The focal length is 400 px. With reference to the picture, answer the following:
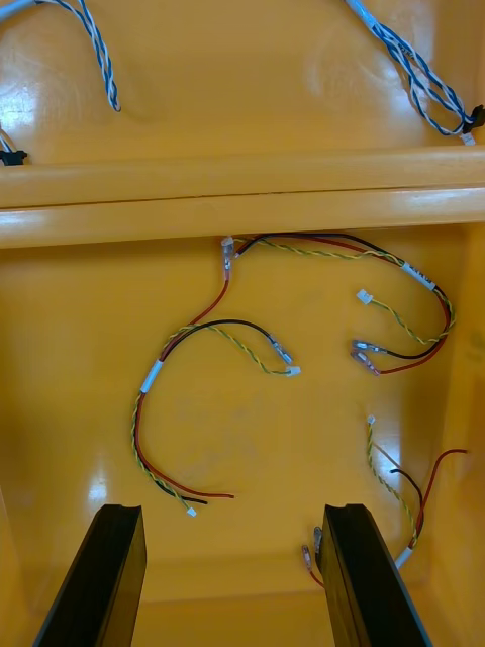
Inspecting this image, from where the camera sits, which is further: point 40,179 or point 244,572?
point 244,572

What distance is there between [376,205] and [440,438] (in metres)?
0.183

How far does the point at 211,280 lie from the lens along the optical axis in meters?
0.231

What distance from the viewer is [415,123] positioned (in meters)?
0.213

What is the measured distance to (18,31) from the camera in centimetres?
19.2

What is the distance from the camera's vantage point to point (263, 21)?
19.6 centimetres

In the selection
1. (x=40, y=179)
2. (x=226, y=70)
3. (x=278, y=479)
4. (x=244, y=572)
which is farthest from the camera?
(x=244, y=572)

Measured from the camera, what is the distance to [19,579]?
28.3 centimetres

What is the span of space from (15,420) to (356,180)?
239 mm

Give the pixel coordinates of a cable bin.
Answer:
(82,333)

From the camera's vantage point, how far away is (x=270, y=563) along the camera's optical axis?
29.0 cm

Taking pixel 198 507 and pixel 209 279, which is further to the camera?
pixel 198 507

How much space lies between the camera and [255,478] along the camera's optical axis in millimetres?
269

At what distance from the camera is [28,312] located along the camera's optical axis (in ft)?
0.758

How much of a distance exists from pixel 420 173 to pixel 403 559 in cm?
27.2

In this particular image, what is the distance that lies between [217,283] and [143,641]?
254 mm

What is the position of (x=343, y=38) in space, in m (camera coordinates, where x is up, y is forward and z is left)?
(0.144, 0.200, -0.055)

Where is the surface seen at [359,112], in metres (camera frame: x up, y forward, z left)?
(0.112, 0.210, -0.067)
